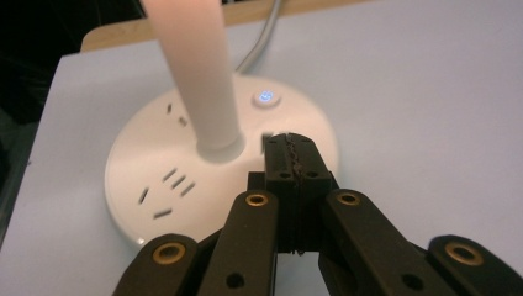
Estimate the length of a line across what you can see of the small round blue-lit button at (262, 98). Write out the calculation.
Real size: about 1.6 cm
Edge pixels: (253, 98), (280, 98)
Size in pixels = 280 - 253 = 27 px
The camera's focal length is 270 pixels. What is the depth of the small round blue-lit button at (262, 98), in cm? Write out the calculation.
Depth = focal length * real size / size in pixels = 270 * 1.6 / 27 = 16.0 cm
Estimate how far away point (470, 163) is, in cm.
15.8
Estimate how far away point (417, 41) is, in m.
0.240
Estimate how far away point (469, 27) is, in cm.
25.1
